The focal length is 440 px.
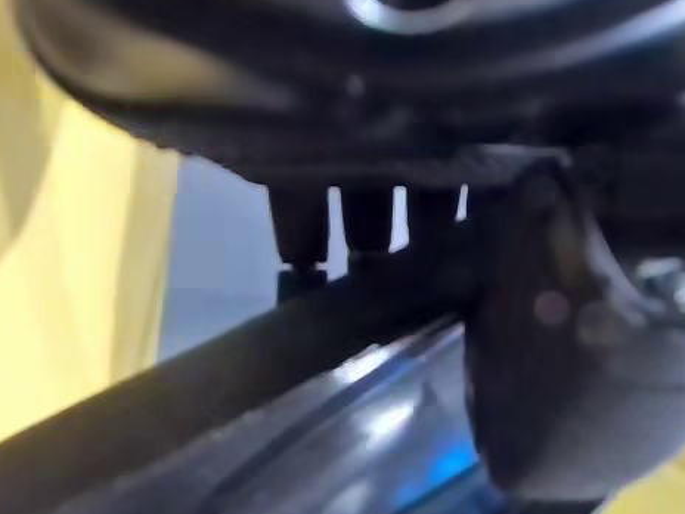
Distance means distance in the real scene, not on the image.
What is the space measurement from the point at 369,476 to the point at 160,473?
0.178 ft

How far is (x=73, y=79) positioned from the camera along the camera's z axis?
5.7 centimetres

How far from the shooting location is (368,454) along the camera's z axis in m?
0.10

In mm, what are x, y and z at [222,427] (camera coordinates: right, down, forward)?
(-18, 26, 68)

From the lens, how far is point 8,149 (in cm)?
23.6

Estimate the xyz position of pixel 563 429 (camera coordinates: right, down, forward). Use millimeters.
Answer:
(33, 26, 61)

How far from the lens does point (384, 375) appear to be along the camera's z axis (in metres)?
0.08

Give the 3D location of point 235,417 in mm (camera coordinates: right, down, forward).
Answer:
(-17, 25, 69)

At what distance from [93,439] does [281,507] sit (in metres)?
0.04

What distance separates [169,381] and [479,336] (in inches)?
2.03

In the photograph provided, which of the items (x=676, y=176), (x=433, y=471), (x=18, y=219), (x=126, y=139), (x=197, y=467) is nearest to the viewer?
(x=676, y=176)

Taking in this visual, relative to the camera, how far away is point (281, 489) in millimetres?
86

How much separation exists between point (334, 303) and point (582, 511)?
5.16 inches

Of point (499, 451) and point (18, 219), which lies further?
point (18, 219)

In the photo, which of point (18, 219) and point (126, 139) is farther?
point (126, 139)

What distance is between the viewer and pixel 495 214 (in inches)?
3.04

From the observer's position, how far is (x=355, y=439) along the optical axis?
91mm

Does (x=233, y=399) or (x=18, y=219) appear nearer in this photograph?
(x=233, y=399)

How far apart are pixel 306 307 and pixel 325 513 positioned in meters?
0.05

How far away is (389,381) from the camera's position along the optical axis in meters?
0.08

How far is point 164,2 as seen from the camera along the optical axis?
4.8 centimetres

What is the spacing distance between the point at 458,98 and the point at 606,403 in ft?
0.14

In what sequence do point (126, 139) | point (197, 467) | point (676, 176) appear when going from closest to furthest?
point (676, 176), point (197, 467), point (126, 139)
